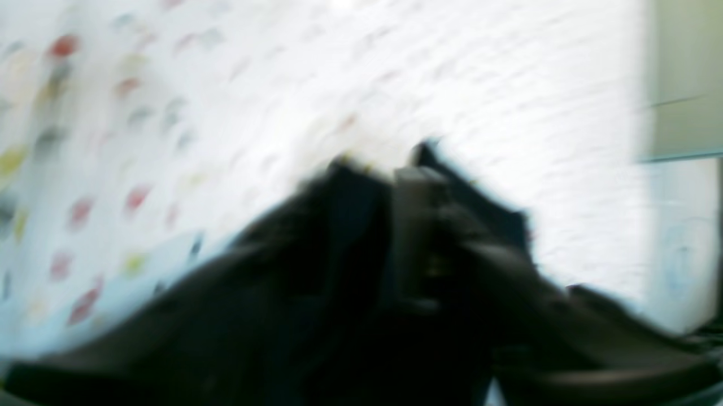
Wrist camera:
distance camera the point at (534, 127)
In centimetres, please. Depth: 36.6cm.
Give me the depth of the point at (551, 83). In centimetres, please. 38.5cm, roughly.
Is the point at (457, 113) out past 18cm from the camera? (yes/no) yes
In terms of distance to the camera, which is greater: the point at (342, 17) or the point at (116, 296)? That would be the point at (342, 17).
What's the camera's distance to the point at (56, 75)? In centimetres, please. Estimated at 15.2cm.
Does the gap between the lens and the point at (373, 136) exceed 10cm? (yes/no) yes
